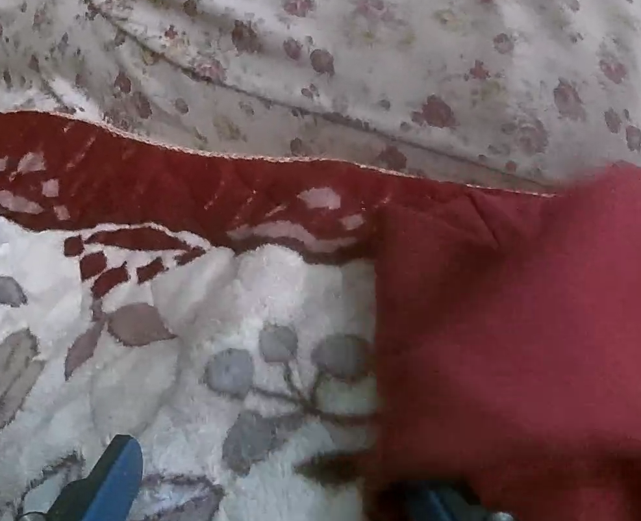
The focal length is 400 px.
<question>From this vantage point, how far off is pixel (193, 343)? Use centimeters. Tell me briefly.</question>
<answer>The depth of pixel (193, 343) is 16.9 cm.</answer>
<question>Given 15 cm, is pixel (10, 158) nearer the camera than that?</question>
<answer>No.</answer>
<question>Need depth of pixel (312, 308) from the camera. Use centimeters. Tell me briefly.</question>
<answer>The depth of pixel (312, 308) is 18.7 cm.</answer>
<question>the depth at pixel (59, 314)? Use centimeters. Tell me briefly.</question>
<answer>From the lens, pixel (59, 314) is about 22.7 cm away.</answer>
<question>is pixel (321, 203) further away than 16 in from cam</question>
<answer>No.</answer>
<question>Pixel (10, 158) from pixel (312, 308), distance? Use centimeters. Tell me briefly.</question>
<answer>Taking depth into account, pixel (10, 158) and pixel (312, 308) are 28.7 cm apart.</answer>
